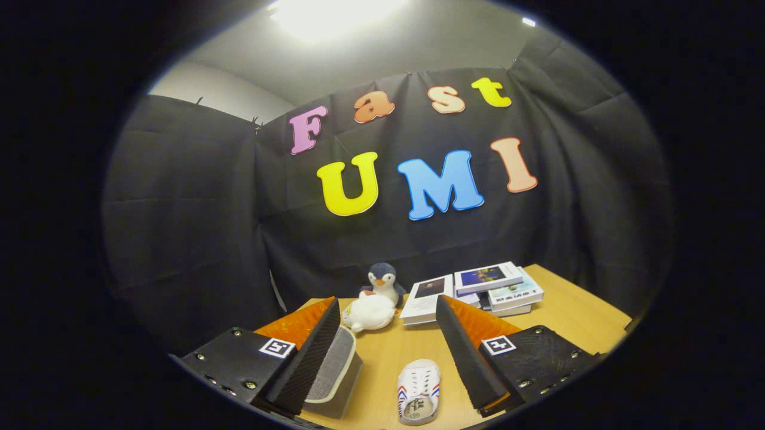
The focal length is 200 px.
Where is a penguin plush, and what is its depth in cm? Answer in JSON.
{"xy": [386, 287], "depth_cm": 69.8}
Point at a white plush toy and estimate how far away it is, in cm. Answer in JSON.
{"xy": [367, 314], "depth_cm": 56.4}
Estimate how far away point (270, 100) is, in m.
1.90
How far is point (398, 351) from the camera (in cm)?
43.6
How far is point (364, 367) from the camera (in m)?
0.38
